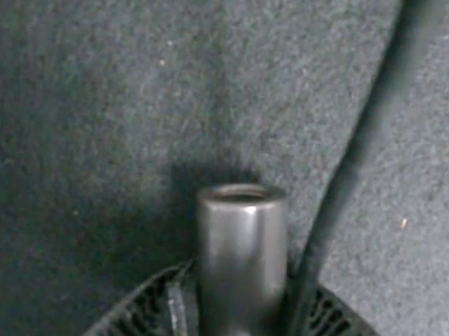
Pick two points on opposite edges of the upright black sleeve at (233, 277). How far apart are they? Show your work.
True span ≈ 1.8 cm
Edges: (198, 277), (286, 277)
Span in pixels = 286 - 198 = 88 px
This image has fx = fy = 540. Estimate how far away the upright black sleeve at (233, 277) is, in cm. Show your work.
Depth = focal length × true span / span in pixels = 540 × 1.8 / 88 = 11.0 cm
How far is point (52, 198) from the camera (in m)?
0.122
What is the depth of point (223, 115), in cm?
12.0
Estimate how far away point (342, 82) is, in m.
0.120
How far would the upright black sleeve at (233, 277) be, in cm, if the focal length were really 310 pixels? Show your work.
Depth = focal length × true span / span in pixels = 310 × 1.8 / 88 = 6.3 cm
